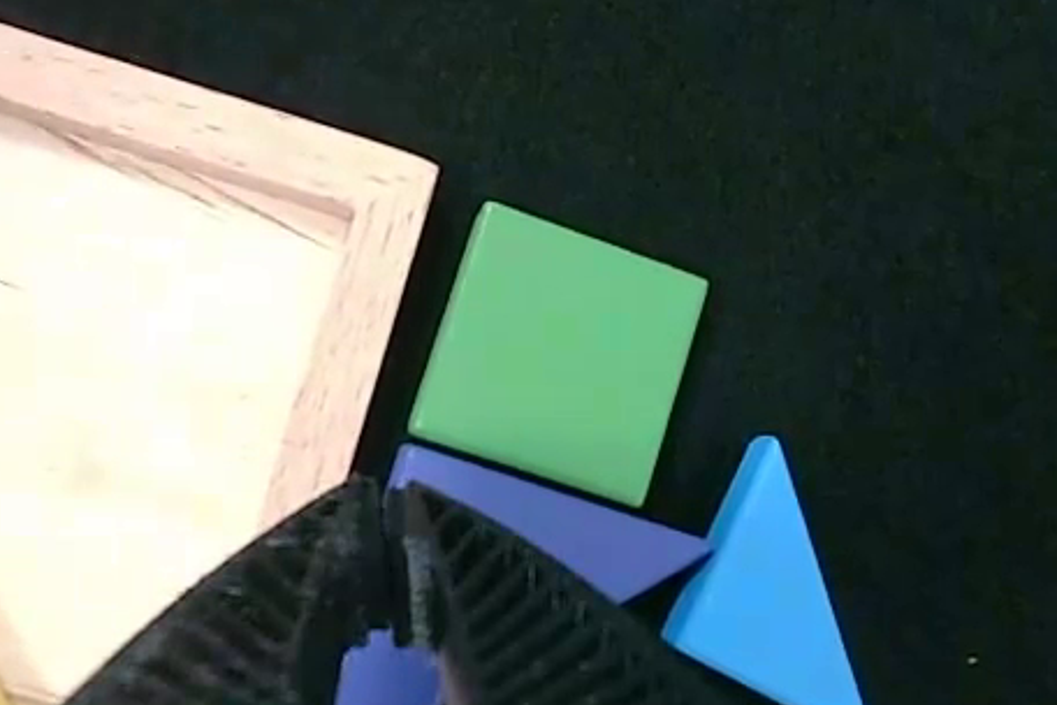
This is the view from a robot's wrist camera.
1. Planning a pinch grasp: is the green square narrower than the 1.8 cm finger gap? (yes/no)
No.
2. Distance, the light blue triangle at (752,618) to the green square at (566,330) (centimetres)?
~5.0 cm.
